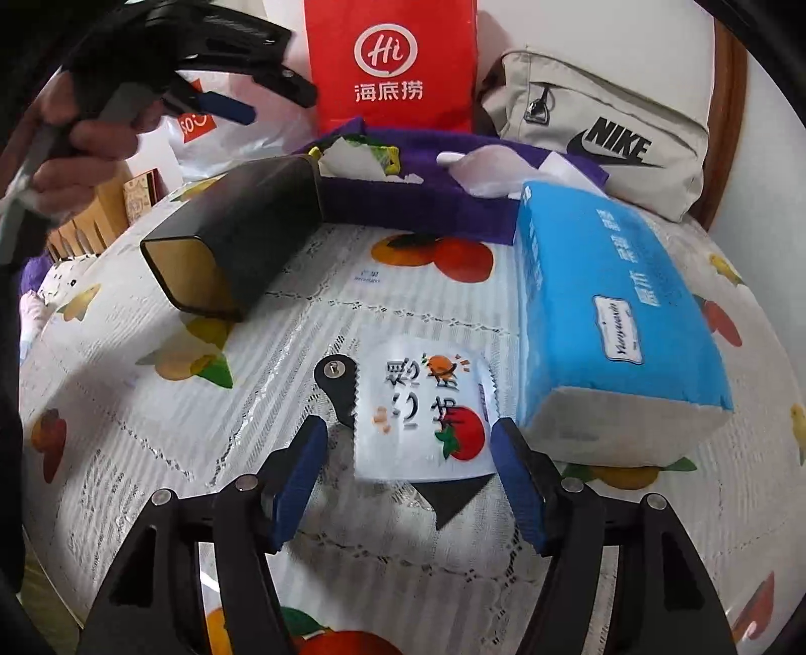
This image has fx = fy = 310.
Query: What are the coordinates, in centimeters, of the thin snack packet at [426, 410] in a camera-centered frame with axes x forward, y right, z up?
Result: (12.3, 0.7, -2.7)
Query: Suppose the camera sits at the origin with axes x forward, y right, z up. Where, in centimeters, is the blue tissue pack?
Result: (7.3, 6.2, -1.2)
Query: Measured from the camera, what are the coordinates of the grey Nike pouch along x forward, y right, z up? Please use centimeters.
Result: (26.9, 18.2, 29.5)
